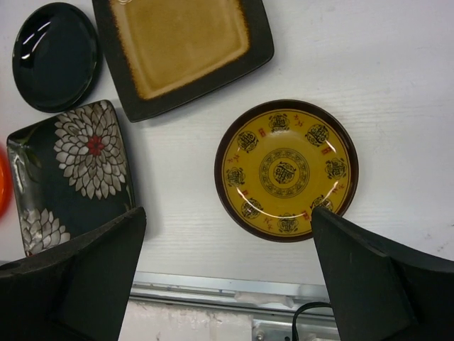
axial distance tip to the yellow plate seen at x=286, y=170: 12.4 centimetres.
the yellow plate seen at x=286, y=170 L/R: Right.
